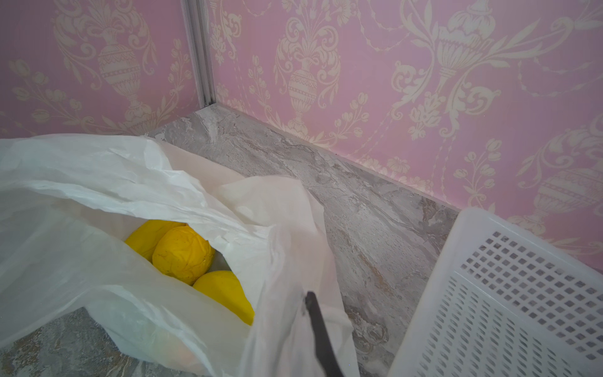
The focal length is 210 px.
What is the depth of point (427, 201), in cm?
47.1
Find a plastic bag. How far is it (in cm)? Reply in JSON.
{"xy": [82, 186], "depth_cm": 16.2}
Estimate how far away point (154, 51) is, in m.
0.512
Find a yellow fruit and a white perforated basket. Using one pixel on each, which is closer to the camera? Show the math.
Yellow fruit: at (183, 255), depth: about 24.6 cm
White perforated basket: at (507, 317), depth: about 30.9 cm
Compare the depths: 24.6 < 30.9
Answer: yellow fruit
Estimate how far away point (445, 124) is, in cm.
41.8
